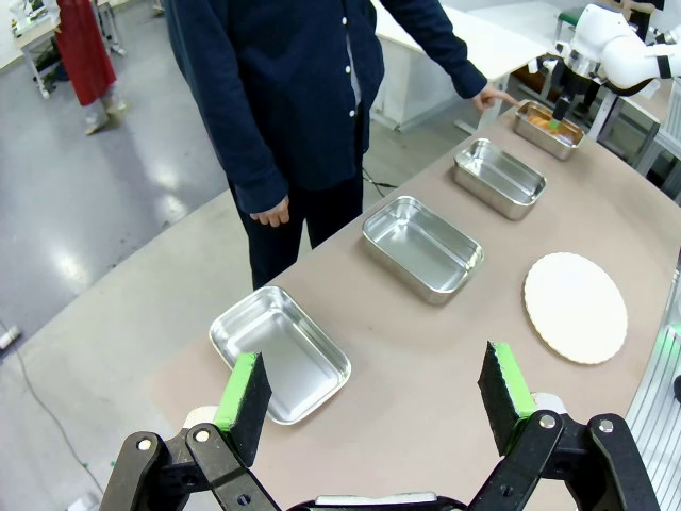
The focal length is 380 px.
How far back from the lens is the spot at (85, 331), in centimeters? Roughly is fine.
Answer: 151 cm
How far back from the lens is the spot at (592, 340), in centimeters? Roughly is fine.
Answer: 58 cm
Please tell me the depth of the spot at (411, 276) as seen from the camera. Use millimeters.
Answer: 617 mm
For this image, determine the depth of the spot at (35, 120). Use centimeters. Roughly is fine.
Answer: 265 cm
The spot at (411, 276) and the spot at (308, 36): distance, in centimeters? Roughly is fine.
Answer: 42 cm
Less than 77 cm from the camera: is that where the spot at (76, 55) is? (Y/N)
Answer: N
